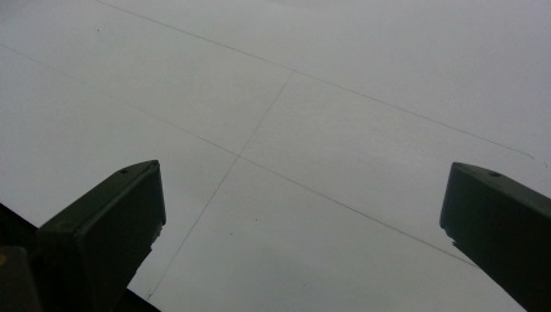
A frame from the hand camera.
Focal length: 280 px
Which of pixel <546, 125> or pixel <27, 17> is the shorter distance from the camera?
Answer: pixel <546, 125>
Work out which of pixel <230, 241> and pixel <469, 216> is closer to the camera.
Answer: pixel <469, 216>
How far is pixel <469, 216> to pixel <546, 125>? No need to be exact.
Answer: 19 centimeters
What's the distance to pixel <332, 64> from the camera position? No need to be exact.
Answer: 24 centimeters
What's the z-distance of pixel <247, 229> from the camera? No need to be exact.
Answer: 18 centimeters
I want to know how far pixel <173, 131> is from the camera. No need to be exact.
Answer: 22 centimeters
